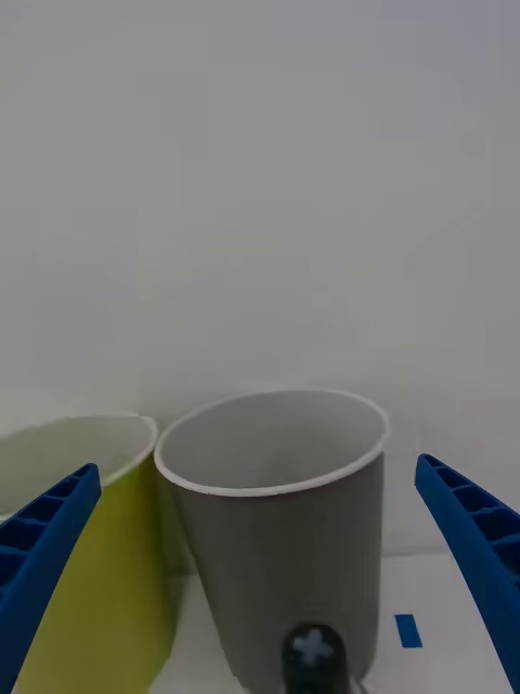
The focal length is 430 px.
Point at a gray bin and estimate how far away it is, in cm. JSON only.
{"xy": [283, 510], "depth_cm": 28.9}
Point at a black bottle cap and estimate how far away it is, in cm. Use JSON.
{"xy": [314, 651], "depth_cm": 19.1}
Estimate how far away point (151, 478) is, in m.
0.38
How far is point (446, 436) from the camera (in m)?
0.48
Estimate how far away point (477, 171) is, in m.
0.40
